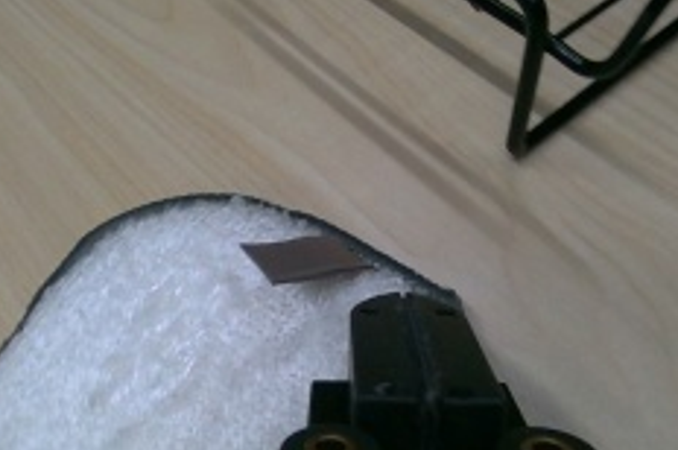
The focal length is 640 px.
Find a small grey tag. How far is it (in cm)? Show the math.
Pixel: (305, 258)
Opposite edges: (254, 265), (359, 253)
Apparent size = √((359 − 254)² + (265 − 253)²) = 106 px
Physical size ≈ 2.3 cm
Distance = focal length × physical size / apparent size = 640 × 2.3 / 106 = 13.9 cm
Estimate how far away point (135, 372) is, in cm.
12.5
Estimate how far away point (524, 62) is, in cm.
12.7
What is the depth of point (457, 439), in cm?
7.5
